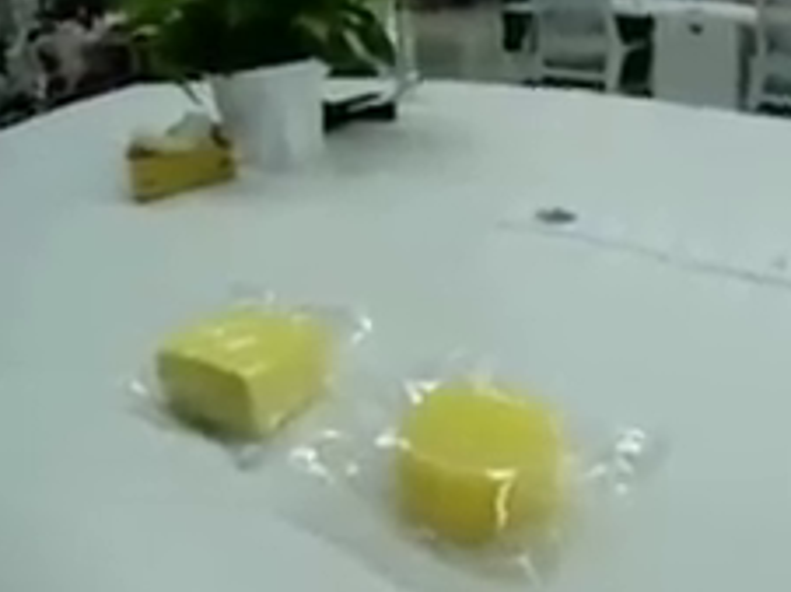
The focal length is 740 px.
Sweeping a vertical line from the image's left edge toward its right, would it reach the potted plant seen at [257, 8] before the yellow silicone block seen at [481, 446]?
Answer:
yes
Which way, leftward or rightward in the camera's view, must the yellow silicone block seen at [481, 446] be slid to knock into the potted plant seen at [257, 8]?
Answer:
leftward
